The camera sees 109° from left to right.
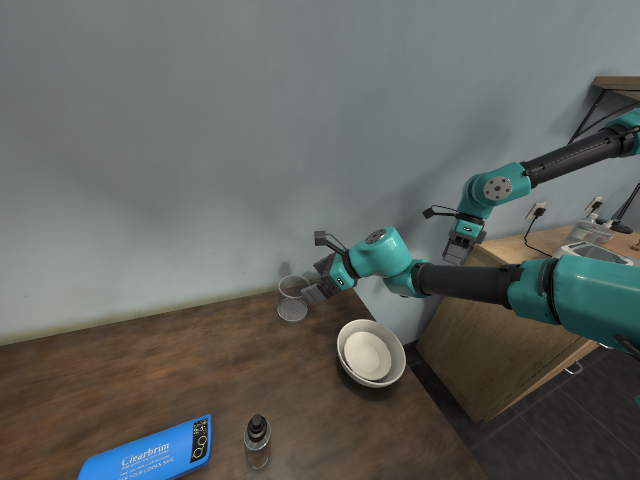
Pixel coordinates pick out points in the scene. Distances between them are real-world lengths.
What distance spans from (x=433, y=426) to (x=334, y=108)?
0.68 meters

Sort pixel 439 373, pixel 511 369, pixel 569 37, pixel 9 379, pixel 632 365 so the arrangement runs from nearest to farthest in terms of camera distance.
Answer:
pixel 9 379 → pixel 569 37 → pixel 511 369 → pixel 439 373 → pixel 632 365

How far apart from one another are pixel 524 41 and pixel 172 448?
1.13 metres

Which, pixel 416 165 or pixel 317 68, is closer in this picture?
pixel 317 68

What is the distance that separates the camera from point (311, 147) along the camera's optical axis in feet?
1.68

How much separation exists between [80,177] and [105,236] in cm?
11.8

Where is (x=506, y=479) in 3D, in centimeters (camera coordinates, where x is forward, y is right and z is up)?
(97.2, 79.1, -101.6)

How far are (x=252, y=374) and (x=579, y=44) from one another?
1.23 meters

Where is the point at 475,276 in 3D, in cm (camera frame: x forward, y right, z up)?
(33.7, 22.9, -5.4)

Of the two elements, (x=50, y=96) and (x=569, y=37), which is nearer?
(x=50, y=96)

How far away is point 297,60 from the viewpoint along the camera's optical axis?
0.42 metres

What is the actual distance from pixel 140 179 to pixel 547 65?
3.516 feet

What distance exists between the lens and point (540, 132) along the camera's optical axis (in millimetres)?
800

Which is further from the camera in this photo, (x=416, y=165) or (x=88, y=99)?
(x=416, y=165)

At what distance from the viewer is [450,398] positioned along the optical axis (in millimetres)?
1219

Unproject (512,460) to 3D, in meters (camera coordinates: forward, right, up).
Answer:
(1.029, 0.864, -0.990)

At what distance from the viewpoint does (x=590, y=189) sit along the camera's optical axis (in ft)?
4.03

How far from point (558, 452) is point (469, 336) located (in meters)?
0.67

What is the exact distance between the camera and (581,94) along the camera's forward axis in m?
0.78

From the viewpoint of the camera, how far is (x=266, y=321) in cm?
60.3

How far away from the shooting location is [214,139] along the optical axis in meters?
0.43

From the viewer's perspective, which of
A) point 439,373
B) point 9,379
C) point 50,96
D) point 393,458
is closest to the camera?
point 50,96

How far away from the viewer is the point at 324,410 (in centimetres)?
45.0
